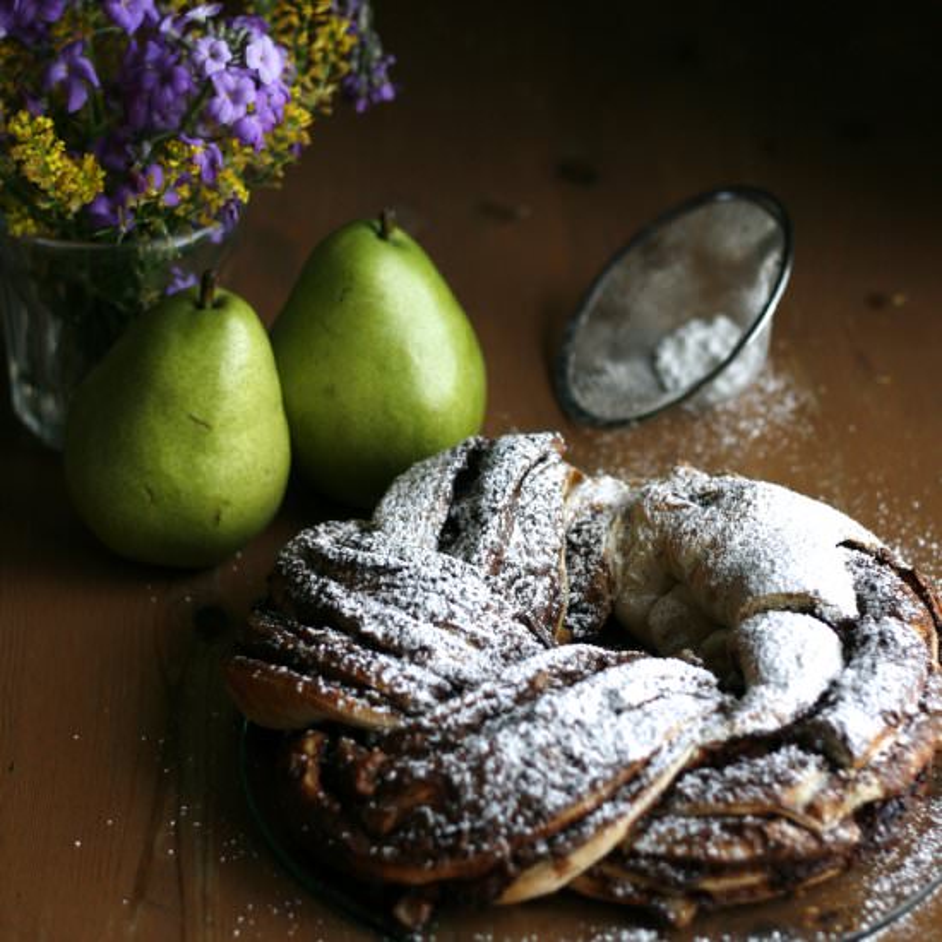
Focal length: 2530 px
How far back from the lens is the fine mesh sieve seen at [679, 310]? 1.012 meters from the camera.
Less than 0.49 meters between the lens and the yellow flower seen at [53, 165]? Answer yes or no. no
